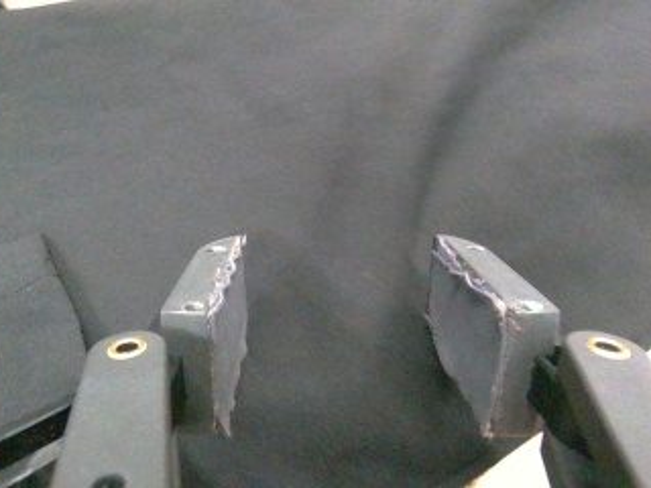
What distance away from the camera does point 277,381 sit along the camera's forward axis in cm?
12.1

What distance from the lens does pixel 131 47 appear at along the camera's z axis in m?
0.189

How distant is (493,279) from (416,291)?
56 mm

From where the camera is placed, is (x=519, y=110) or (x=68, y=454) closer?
(x=68, y=454)

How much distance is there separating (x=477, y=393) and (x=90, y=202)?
0.487 feet

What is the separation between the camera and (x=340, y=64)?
181 mm

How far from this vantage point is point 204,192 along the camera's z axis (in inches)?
6.45

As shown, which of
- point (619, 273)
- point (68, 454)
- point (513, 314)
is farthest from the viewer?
point (619, 273)

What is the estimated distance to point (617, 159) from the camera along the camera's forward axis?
0.529 ft

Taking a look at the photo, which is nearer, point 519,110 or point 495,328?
point 495,328

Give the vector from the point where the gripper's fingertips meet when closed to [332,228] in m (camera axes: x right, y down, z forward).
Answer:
(-0.001, -0.012, 0.043)

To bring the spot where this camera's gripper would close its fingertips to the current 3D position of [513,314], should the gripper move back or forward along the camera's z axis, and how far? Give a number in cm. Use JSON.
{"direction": "back", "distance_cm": 4.1}

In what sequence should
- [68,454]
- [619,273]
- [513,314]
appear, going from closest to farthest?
[68,454] → [513,314] → [619,273]

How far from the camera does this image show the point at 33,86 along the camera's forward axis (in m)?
0.185

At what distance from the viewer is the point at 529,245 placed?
0.494 feet

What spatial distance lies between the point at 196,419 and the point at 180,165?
0.391ft

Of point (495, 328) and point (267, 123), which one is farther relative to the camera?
point (267, 123)

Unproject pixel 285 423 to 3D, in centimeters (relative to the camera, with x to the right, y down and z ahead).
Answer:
(-1.2, 5.2, 12.8)

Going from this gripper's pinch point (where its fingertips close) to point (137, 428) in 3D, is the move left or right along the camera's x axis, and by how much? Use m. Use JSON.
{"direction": "left", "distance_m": 0.025}

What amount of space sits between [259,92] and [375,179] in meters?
0.061

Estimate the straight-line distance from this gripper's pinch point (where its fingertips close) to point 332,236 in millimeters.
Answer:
43

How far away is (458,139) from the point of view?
0.553ft

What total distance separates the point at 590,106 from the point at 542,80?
2.0cm

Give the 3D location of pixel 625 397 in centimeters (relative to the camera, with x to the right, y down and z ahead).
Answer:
(3.8, 1.9, 5.7)

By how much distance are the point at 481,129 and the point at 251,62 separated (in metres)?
0.097

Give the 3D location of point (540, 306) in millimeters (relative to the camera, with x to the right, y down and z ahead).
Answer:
(34, 10, 73)

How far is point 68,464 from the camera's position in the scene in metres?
0.045
